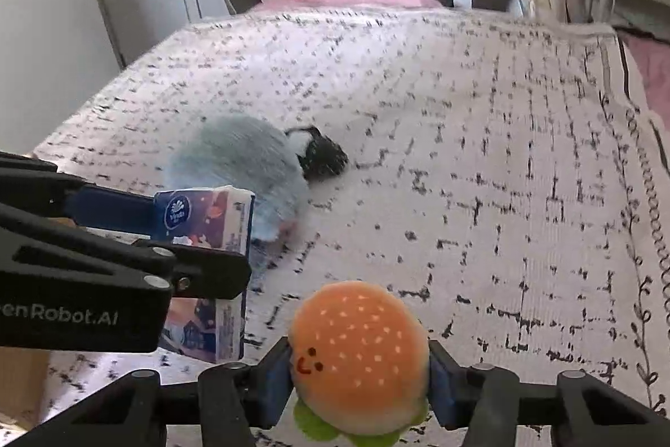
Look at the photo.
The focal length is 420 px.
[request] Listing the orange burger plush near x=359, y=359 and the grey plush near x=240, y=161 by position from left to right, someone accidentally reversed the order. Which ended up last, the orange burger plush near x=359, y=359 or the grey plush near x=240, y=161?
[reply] The grey plush
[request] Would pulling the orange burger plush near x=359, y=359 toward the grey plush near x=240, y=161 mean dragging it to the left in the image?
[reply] Yes
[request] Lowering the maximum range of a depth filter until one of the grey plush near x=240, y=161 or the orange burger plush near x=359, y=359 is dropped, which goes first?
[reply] The grey plush
